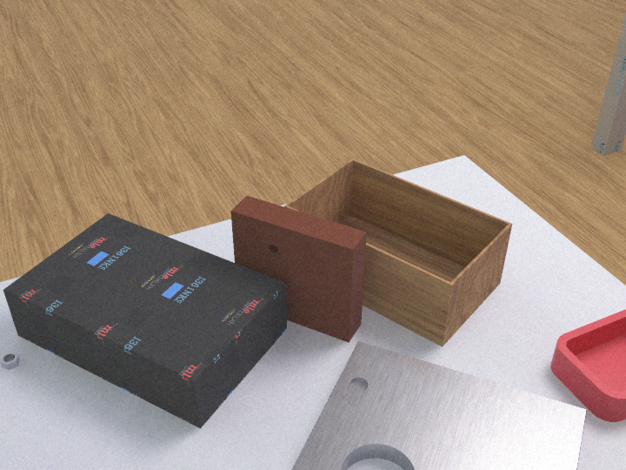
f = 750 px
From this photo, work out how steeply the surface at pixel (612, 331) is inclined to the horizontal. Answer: ~90 deg
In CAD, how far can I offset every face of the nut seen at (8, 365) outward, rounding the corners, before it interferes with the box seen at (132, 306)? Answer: ~1.9 centimeters
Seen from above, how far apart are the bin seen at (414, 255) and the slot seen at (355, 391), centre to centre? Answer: ~16.2 centimeters
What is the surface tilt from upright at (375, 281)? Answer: ~0 deg
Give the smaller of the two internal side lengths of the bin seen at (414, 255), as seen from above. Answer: ~9.9 centimeters
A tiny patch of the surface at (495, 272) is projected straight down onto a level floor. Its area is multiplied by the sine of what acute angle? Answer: ~0 deg
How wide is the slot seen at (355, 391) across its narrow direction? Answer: ~1.4 centimeters
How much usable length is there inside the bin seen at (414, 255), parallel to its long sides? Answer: ~16.7 centimeters
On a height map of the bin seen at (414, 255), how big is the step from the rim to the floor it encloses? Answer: ~6.6 centimeters
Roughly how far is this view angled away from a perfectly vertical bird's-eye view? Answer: ~53 deg
